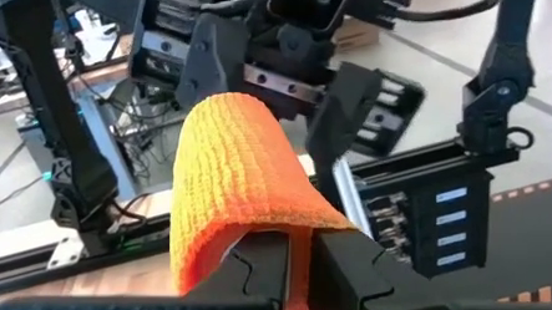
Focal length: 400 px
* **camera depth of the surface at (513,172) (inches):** 69.5
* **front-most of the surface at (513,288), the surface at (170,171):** surface at (513,288)
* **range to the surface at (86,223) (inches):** 22.2
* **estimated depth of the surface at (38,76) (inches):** 17.7
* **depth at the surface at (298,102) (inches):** 9.9
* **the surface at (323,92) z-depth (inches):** 9.8
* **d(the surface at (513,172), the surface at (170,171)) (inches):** 74.9
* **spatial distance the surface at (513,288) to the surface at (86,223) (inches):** 49.6
